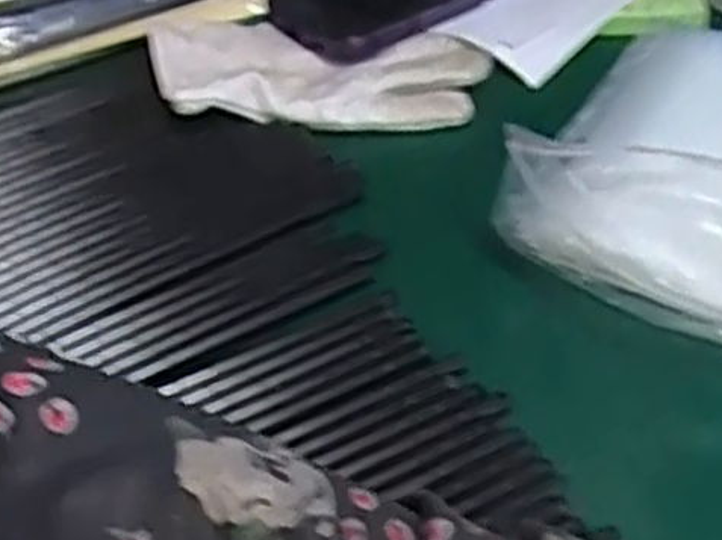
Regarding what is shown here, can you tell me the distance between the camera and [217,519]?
204mm

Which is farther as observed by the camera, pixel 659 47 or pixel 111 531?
pixel 659 47

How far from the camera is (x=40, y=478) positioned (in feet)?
0.65

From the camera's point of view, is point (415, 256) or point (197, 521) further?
point (415, 256)

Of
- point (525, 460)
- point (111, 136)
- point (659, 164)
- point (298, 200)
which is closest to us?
point (525, 460)

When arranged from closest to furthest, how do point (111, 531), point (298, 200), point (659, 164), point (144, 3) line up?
1. point (111, 531)
2. point (659, 164)
3. point (298, 200)
4. point (144, 3)

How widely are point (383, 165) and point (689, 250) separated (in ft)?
0.50

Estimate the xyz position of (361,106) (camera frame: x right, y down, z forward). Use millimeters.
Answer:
(0, -77, 507)

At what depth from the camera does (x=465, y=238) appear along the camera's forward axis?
42.4 cm

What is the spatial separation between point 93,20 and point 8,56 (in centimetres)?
5.2

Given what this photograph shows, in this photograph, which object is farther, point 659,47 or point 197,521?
point 659,47

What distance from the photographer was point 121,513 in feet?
0.65

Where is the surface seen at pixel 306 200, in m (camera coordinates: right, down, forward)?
(-0.023, -0.030, 0.456)

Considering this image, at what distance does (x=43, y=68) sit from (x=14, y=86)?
2.2cm

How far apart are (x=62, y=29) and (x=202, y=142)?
155 mm

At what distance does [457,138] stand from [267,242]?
11.1cm

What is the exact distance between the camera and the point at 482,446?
0.35 meters

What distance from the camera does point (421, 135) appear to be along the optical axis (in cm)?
49.4

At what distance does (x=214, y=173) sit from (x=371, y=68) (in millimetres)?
106

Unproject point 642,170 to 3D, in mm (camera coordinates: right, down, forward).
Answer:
(105, -37, 393)

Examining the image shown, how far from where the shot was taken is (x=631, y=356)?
390 millimetres

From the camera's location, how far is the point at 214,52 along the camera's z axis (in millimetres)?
532

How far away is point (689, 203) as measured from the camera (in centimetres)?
38.7
